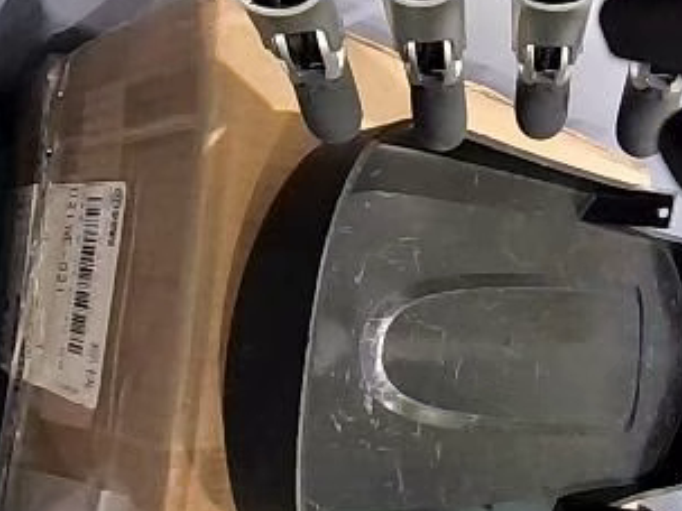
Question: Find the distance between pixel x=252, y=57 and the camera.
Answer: Depth: 9.3 inches.

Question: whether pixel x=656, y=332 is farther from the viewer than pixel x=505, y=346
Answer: yes

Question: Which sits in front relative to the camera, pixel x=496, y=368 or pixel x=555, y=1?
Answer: Pixel x=555, y=1.

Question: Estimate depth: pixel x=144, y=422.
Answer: Close to 8.9 inches.

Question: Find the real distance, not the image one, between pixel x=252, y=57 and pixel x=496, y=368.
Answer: It comes to 6.0 inches.

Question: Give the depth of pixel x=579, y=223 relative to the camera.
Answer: Approximately 12.6 inches.

